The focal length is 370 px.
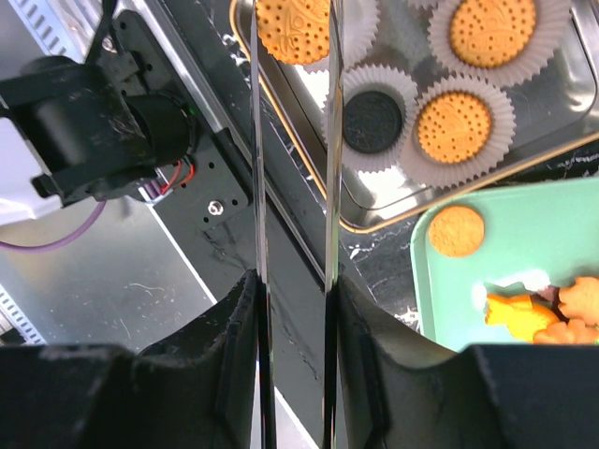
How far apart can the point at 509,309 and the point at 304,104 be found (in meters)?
0.231

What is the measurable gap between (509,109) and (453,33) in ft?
0.203

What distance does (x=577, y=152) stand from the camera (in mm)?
252

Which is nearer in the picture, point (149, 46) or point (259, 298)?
point (259, 298)

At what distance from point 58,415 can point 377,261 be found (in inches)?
12.40

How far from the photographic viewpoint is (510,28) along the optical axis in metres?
0.225

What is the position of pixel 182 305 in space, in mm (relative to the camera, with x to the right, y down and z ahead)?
(-141, 90, 426)

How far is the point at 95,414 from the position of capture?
31 millimetres

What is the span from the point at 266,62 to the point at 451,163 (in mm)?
156

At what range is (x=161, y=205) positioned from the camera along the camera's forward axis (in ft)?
1.253

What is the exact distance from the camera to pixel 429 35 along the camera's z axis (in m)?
0.244

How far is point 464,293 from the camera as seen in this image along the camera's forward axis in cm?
31.2

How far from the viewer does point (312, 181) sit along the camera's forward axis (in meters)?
0.327

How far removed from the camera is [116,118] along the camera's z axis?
229 millimetres

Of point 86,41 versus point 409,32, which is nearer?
point 409,32

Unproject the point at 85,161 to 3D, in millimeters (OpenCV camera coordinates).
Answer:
(-129, -40, 215)

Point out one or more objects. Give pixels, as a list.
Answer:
- orange cookie (291, 28)

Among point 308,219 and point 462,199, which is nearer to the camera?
point 462,199
